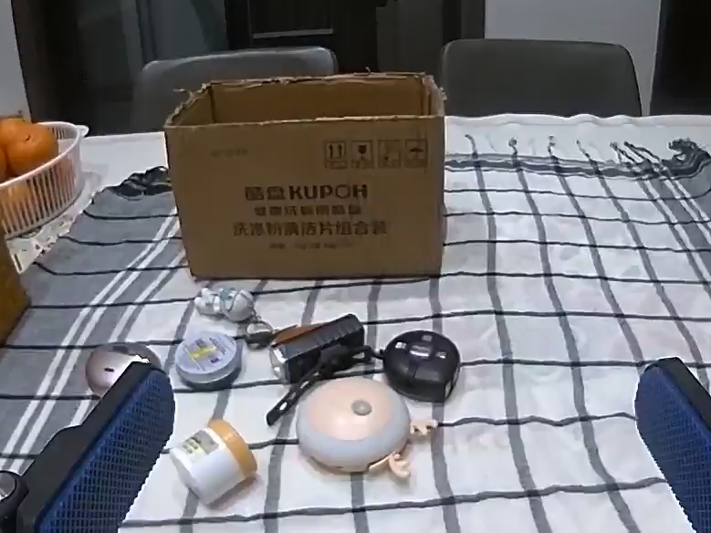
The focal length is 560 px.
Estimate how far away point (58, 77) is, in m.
1.724
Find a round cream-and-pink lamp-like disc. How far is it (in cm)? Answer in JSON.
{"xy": [356, 426], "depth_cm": 31.5}
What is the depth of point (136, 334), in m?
0.428
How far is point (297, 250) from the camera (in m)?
0.484
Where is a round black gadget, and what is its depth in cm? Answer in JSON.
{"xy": [420, 365], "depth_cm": 37.0}
